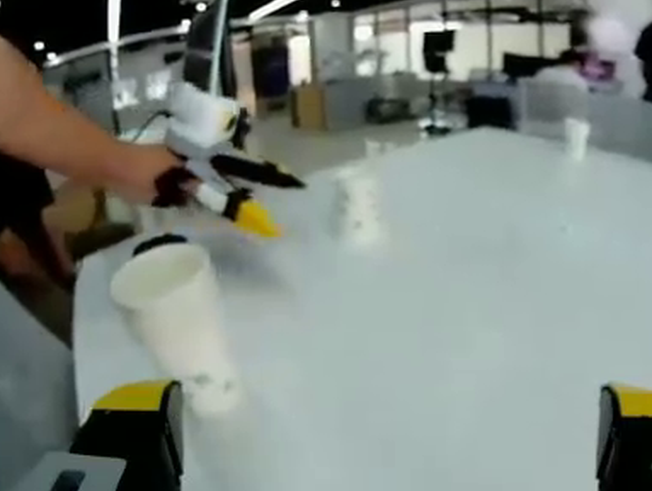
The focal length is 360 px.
**From the camera, how far is the surface at <82, 181>, in m? Digits only.**
0.32

**Depth difference? the surface at <465, 118> vs. the surface at <426, 392>. I need it in m. Digits only.**
4.06

**Estimate, in the real 3D scene, the distance from the surface at <426, 392> to the surface at <314, 53>. I need it in m. Digits only.**
5.95

**depth from camera for the surface at <445, 41>
I need it in m. Digits only.**
3.85

